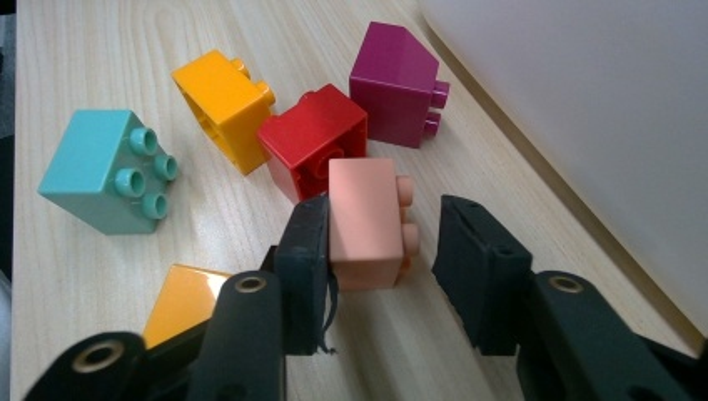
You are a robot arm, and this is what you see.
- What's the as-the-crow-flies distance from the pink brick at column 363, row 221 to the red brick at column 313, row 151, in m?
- 0.033 meters
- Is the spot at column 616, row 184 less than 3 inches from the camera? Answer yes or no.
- no
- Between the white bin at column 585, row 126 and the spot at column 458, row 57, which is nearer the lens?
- the white bin at column 585, row 126
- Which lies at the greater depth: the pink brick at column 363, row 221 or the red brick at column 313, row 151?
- the red brick
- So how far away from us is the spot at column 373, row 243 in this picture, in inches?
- 3.4 inches
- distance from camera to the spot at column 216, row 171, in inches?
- 5.7 inches
